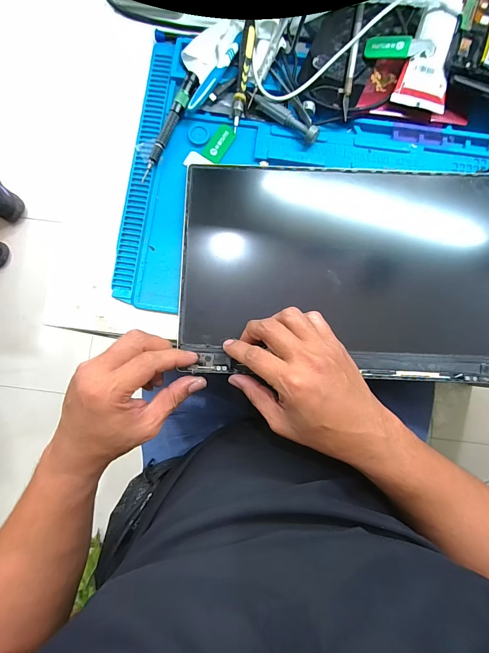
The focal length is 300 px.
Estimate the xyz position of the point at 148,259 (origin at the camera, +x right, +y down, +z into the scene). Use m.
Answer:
(-0.106, -0.073, 0.336)

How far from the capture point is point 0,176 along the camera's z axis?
1.142 metres

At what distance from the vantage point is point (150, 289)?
33.0cm

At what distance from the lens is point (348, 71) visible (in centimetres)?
33.6

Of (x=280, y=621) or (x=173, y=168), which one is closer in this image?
(x=280, y=621)

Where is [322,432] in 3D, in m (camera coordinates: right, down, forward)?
(0.064, 0.087, 0.244)

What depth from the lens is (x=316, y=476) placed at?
0.946 ft

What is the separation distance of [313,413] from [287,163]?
27.5 centimetres

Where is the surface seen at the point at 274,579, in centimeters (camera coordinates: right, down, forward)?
(2.0, 16.9, 19.7)

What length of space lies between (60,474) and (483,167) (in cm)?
55.2

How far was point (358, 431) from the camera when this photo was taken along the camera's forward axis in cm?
24.2

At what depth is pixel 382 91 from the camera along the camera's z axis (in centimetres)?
34.1

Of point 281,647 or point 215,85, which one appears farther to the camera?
point 215,85

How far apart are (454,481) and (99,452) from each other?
0.312 metres

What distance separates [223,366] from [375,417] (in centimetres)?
15.1

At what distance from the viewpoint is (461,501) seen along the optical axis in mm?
255

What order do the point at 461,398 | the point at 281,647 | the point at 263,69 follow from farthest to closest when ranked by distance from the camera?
the point at 461,398, the point at 263,69, the point at 281,647

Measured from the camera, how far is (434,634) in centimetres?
16.7

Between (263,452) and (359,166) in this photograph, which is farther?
(359,166)

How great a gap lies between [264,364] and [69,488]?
0.210 m

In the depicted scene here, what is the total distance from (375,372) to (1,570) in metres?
0.394

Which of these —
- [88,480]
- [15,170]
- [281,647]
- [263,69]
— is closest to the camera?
[281,647]

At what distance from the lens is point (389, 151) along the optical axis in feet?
1.128
